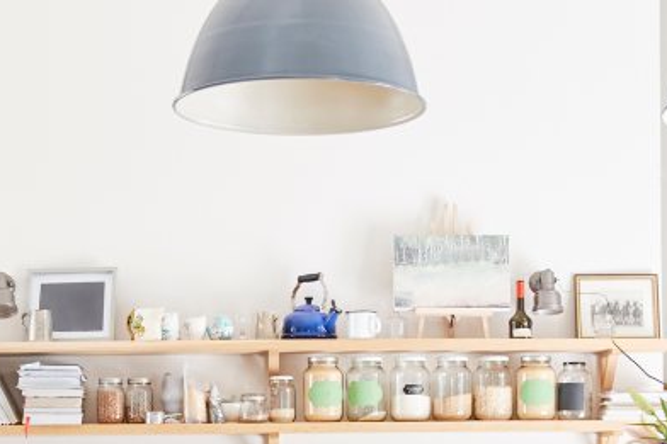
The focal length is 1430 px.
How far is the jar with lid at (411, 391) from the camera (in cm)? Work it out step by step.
Edge pixels: (411, 354), (411, 421)
Physical span ≈ 24.3 cm
Span in pixels = 421 − 354 = 67 px
Depth = focal length × physical span ÷ span in pixels = 1430 × 24.3 ÷ 67 = 518.6 cm
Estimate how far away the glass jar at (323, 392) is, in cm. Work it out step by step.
Edge pixels: (323, 355), (323, 421)
Physical span ≈ 24.2 cm
Span in pixels = 421 − 355 = 66 px
Depth = focal length × physical span ÷ span in pixels = 1430 × 24.2 ÷ 66 = 524.3 cm
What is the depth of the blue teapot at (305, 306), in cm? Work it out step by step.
Edge pixels: (310, 273), (310, 339)
Physical span ≈ 23.8 cm
Span in pixels = 339 − 273 = 66 px
Depth = focal length × physical span ÷ span in pixels = 1430 × 23.8 ÷ 66 = 515.7 cm
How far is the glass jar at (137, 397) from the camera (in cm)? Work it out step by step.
Edge pixels: (139, 377), (139, 423)
Physical span ≈ 16.9 cm
Span in pixels = 423 − 377 = 46 px
Depth = focal length × physical span ÷ span in pixels = 1430 × 16.9 ÷ 46 = 525.4 cm
